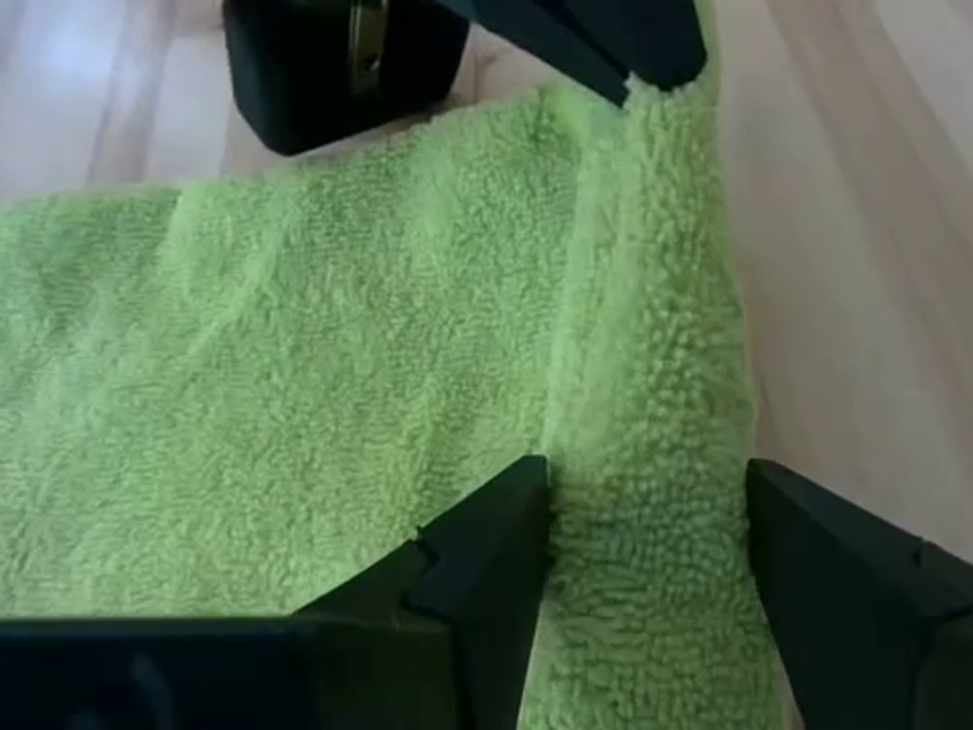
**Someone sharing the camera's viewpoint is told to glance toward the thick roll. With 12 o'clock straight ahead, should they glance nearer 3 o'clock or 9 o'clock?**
3 o'clock

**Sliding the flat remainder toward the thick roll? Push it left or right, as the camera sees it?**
right

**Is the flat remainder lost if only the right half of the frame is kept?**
yes

